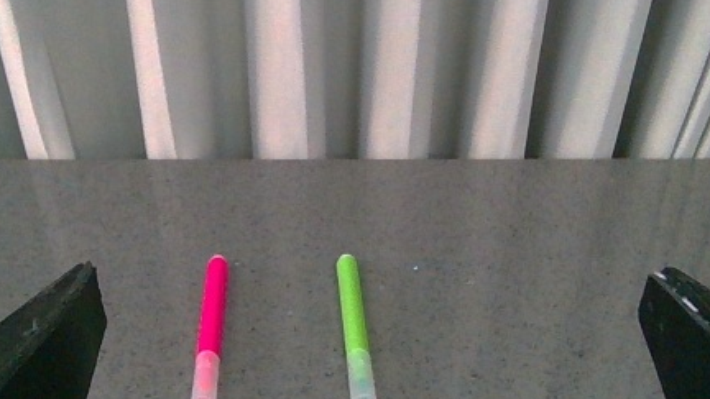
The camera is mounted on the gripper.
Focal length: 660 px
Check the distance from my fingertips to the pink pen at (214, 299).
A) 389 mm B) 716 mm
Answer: A
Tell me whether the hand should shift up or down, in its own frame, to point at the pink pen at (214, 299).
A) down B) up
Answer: A
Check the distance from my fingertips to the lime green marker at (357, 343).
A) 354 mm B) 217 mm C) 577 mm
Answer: A
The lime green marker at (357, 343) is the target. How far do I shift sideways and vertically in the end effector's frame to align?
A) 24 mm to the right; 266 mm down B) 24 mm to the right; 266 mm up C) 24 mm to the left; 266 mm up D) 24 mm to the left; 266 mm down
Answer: A
